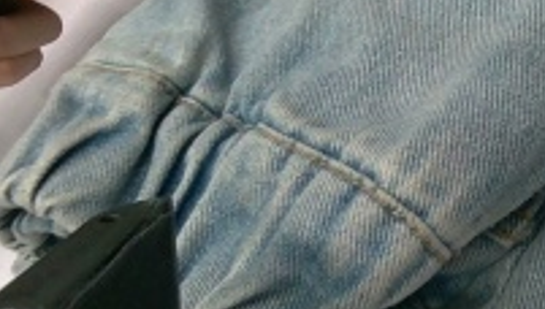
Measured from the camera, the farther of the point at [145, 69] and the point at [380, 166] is the point at [145, 69].
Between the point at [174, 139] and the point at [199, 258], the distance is 3.2 cm.
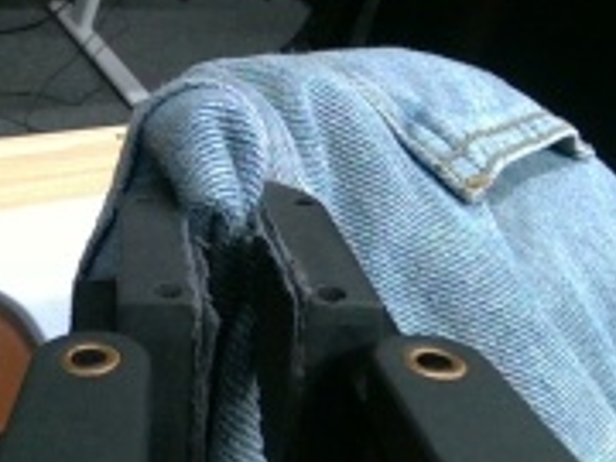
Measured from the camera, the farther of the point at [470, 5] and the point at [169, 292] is the point at [470, 5].
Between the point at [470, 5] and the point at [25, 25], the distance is 113.5 cm.
